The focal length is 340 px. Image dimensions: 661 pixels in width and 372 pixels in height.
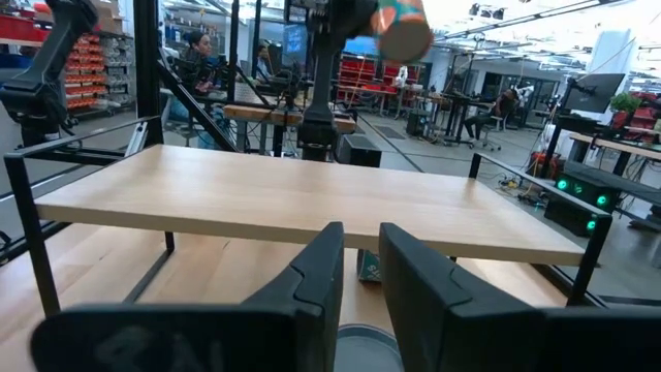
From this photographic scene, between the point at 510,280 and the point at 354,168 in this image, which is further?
the point at 510,280

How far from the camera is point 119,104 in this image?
4397mm

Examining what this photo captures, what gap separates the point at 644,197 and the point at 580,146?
92.6 centimetres

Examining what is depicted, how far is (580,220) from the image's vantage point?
10.324ft

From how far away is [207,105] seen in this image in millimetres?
1966

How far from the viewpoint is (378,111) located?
247.98 inches

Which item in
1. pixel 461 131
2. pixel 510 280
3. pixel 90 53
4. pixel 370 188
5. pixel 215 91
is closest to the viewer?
pixel 370 188

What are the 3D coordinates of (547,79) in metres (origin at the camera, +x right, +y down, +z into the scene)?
(3.204, -1.545, 4.878)

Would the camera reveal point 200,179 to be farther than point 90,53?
No

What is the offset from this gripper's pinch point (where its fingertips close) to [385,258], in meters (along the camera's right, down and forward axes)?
(0.006, 0.003, -0.011)

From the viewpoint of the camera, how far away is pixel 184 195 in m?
0.268

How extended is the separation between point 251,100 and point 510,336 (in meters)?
2.193

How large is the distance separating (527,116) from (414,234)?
5.868 metres

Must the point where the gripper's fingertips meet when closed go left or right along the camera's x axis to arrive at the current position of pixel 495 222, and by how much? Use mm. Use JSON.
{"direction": "right", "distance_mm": 134}

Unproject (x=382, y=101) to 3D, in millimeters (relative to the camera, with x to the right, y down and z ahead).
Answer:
(994, -1515, 6139)

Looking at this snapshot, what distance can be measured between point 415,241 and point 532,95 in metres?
5.877

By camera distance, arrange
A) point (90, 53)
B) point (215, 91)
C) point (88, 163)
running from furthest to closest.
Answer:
1. point (90, 53)
2. point (215, 91)
3. point (88, 163)

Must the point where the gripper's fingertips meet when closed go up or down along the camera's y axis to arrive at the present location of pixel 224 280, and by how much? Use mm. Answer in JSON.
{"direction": "down", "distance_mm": 92}

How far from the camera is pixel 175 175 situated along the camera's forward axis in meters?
0.309

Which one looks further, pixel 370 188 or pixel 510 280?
pixel 510 280

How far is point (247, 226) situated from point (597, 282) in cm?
295.8

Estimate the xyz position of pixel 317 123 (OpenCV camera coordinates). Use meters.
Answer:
(-0.022, -0.133, 0.730)

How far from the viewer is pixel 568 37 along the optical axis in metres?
4.373

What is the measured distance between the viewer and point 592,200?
3111mm

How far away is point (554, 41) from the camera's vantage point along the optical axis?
4.439 meters

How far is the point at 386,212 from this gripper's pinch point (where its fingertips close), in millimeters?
181

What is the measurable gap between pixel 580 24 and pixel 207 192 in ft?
18.403
